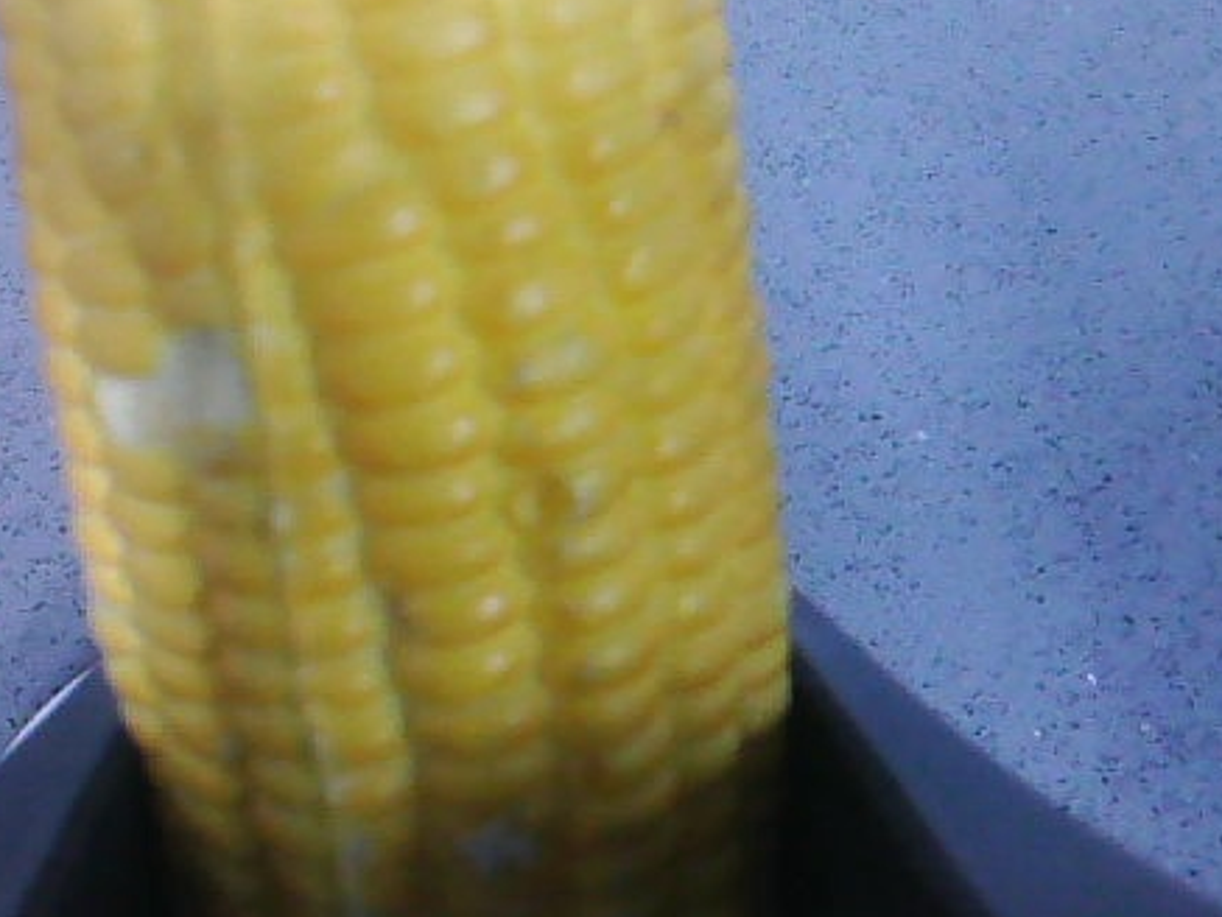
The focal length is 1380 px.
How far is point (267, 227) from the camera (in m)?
0.079
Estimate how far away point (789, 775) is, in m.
0.100
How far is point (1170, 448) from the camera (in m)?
0.429
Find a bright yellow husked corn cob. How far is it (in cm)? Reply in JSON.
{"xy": [359, 4], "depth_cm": 7.7}
